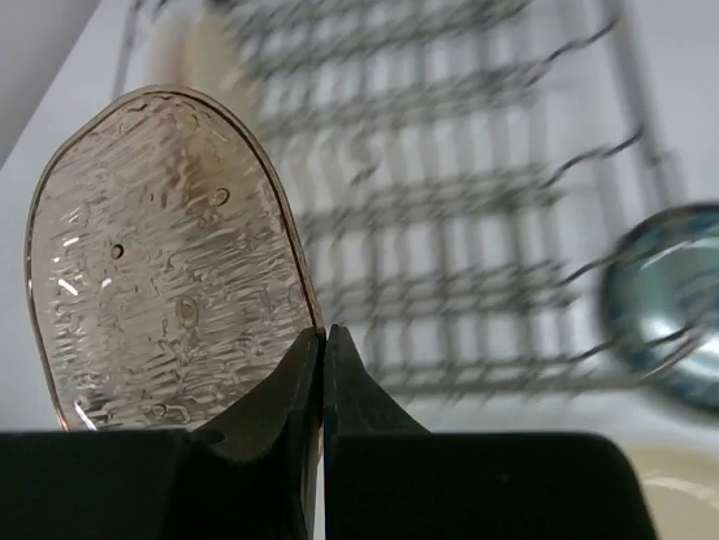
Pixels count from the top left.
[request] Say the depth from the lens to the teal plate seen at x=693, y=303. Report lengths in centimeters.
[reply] The teal plate seen at x=693, y=303 sits about 35.1 centimeters away.
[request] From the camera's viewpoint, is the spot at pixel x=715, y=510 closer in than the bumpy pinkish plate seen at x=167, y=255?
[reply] Nope.
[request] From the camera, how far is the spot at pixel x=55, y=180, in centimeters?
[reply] 18.3 centimeters from the camera.
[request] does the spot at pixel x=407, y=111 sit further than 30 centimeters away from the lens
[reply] Yep.
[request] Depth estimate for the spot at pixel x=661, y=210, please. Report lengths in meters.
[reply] 0.379 meters.
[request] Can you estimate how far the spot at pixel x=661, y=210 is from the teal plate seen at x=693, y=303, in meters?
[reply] Roughly 0.073 meters.
